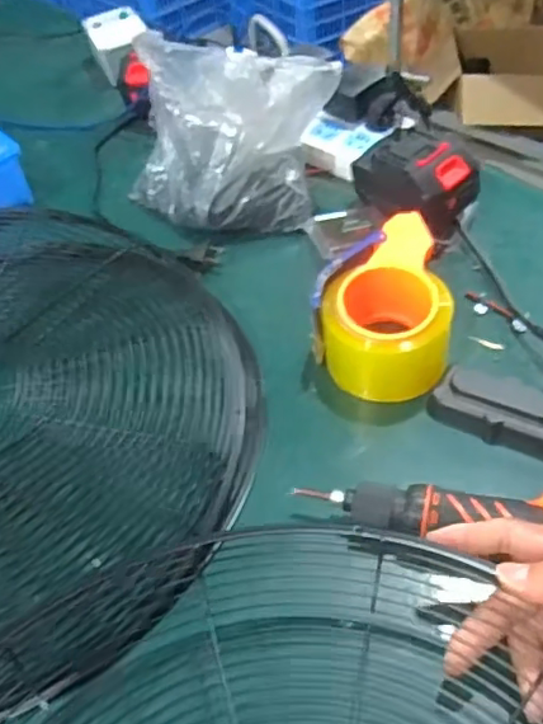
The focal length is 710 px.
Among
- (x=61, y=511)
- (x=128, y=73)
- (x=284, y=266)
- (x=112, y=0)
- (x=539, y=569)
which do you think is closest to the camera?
(x=539, y=569)

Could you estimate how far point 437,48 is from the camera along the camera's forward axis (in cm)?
216.0

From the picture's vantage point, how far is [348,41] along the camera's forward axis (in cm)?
212.3

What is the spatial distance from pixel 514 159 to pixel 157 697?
6.135ft

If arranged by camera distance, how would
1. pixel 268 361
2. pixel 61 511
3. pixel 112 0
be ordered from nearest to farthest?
pixel 61 511, pixel 268 361, pixel 112 0

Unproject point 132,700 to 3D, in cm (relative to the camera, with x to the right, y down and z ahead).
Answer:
(-8.2, 19.9, 42.6)

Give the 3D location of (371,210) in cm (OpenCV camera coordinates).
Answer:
(10.3, -15.7, 73.4)

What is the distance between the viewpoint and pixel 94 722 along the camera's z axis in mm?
415

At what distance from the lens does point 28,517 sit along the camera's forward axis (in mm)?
481

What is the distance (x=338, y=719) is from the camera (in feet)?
1.362

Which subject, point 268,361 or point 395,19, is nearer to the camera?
point 268,361

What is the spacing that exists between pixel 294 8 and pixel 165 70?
5.651 feet

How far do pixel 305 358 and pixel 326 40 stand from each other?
73.83 inches

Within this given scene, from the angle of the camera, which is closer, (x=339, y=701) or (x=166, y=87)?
(x=339, y=701)

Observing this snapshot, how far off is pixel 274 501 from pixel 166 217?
1.193 feet

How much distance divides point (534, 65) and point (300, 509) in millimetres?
2022

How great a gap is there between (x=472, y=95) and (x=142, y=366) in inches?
61.36

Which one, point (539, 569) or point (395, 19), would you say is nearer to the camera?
point (539, 569)

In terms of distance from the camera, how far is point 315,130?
778mm

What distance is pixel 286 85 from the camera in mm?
674

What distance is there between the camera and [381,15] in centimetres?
212.7

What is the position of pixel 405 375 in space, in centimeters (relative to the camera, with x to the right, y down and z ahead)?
(10.8, 1.1, 57.0)

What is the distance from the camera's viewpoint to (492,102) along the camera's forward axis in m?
1.846
